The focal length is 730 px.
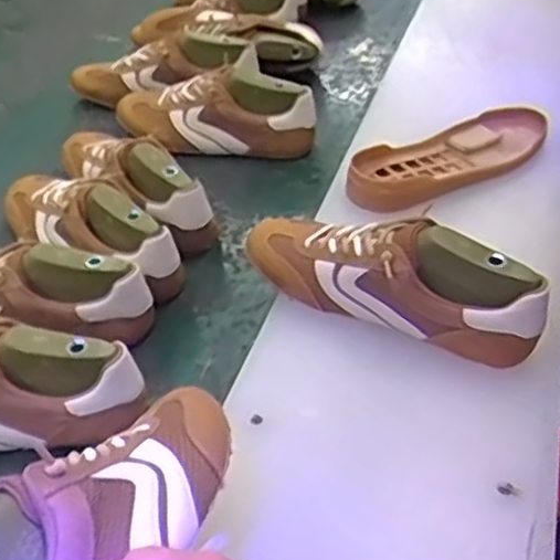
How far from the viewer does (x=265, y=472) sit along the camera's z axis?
1.683ft

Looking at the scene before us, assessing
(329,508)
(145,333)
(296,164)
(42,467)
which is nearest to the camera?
(42,467)

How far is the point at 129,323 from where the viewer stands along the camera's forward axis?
2.223 feet

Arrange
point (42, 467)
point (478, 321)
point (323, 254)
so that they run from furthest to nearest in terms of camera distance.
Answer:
point (323, 254), point (478, 321), point (42, 467)

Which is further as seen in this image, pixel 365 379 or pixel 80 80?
pixel 80 80

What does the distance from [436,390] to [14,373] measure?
33.0cm

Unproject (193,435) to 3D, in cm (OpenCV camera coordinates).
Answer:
(-4.9, 8.8, 40.9)

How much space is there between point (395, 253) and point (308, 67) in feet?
2.090

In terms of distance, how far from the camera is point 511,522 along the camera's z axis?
47.6 centimetres

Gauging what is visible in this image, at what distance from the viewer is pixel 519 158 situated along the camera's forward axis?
32.26 inches

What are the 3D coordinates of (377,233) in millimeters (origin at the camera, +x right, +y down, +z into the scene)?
(80, -38, 601)

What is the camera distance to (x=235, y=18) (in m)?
1.065

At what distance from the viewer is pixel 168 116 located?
0.946 meters

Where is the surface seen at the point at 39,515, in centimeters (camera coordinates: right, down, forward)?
(-10.8, 10.6, 32.4)

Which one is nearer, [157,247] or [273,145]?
[157,247]

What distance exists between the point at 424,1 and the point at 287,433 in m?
0.938

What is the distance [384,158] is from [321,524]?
434mm

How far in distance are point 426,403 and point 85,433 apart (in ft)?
0.891

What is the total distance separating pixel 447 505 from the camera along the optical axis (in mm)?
490

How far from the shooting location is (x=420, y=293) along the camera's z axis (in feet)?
1.844

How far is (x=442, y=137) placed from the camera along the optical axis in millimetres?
835

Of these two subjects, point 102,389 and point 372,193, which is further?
point 372,193

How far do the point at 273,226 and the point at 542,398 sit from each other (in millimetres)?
266
